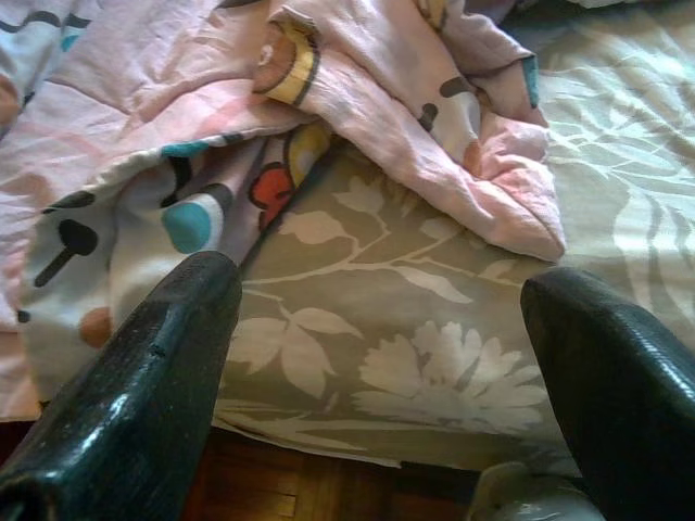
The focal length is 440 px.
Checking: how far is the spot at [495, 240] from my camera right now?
I'd say 25 cm.
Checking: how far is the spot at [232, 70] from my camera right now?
I'd say 27 cm.
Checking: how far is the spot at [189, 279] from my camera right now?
I'd say 8 cm.
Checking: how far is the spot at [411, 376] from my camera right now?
I'd say 25 cm.
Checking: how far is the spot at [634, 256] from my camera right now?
I'd say 24 cm.
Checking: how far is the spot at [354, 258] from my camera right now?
I'd say 26 cm.
